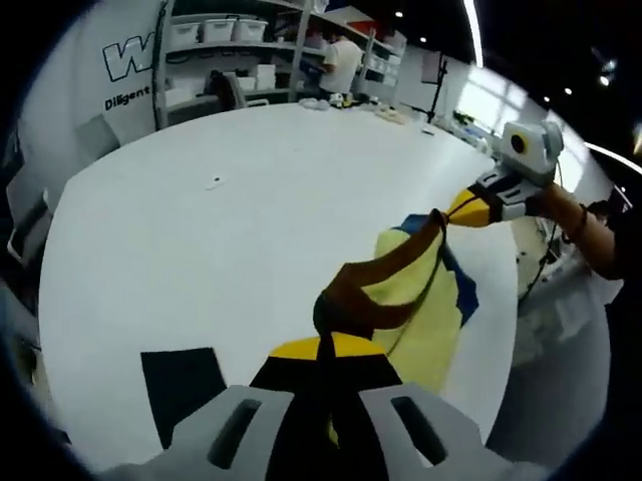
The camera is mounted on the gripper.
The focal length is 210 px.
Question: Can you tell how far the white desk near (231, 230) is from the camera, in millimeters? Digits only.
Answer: 277

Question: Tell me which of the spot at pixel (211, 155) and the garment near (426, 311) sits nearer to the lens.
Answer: garment near (426, 311)

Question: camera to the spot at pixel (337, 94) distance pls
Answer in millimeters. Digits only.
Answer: 1060

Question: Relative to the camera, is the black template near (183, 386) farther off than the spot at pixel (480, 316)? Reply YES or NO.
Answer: NO

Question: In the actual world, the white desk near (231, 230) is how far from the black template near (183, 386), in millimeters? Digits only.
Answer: 210

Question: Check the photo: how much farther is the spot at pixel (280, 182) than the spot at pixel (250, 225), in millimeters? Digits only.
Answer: 92

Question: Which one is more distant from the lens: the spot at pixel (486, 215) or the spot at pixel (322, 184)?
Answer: spot at pixel (322, 184)

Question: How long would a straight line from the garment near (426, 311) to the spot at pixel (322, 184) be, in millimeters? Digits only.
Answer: 293

